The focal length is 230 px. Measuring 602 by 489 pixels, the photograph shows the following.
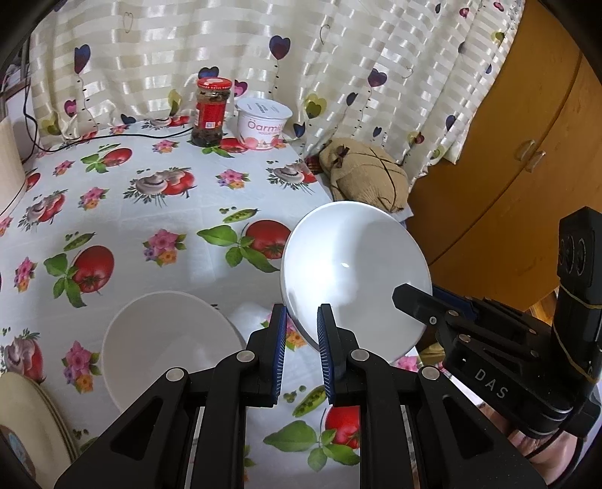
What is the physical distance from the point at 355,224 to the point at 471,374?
0.445ft

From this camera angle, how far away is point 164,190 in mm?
303

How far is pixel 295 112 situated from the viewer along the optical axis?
47.3 centimetres

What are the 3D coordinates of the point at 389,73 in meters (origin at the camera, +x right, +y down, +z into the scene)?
(0.281, -0.557, 0.516)

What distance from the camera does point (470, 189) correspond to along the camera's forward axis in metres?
0.671

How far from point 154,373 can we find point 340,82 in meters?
0.674

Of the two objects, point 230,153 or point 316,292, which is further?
point 230,153

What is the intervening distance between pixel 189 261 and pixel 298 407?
20.3cm

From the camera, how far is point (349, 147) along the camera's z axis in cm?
60.6

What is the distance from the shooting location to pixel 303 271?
16.1 cm

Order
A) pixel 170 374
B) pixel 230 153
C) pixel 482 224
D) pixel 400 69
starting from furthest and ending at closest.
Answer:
pixel 482 224, pixel 400 69, pixel 230 153, pixel 170 374

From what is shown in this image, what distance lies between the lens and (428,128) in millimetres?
645

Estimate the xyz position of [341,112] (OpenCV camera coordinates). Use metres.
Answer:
(0.116, -0.389, 0.551)

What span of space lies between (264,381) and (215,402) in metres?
0.020

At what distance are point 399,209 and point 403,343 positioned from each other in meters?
0.568

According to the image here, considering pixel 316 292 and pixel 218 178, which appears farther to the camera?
pixel 218 178

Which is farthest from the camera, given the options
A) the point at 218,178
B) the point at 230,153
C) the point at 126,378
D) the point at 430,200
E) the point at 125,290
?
the point at 430,200

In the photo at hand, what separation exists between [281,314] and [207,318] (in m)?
0.080

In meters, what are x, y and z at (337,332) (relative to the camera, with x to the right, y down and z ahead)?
(0.016, 0.034, 0.093)

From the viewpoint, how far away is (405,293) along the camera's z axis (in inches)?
5.87

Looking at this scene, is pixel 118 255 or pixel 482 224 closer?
pixel 118 255

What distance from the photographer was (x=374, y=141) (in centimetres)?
77.5

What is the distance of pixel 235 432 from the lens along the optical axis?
0.046 meters
